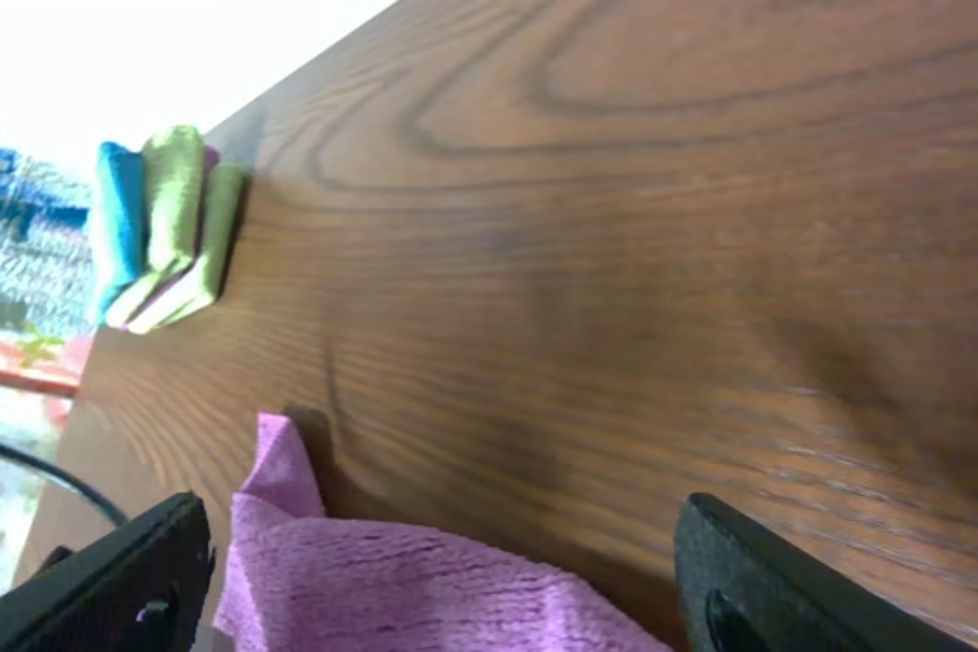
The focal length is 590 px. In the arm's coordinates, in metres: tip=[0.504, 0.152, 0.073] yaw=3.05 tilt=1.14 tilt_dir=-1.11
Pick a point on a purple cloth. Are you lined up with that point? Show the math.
Purple cloth: pixel (341, 585)
Going straight down, the gripper lands at: (684, 563)
Gap right in the image ~ -0.108 m
Gap up in the image ~ -0.003 m
Image right, in the arm's axes = (cos(yaw), sin(yaw)) = (cos(3.05), sin(3.05)) = (-0.996, 0.091)
Image up, in the arm's axes = (-sin(yaw), cos(yaw)) = (-0.091, -0.996)
Move = gap right * image right + gap up * image up = -0.108 * (-0.996, 0.091) + (-0.003) * (-0.091, -0.996) = (0.108, -0.007) m
Target = tip + move = (0.504, 0.152) + (0.108, -0.007) = (0.612, 0.145) m
Length of the move = sqrt(0.108**2 + (-0.007)**2) = 0.108 m
Lined up (within 0.02 m)? 0.108 >= 0.02, so no
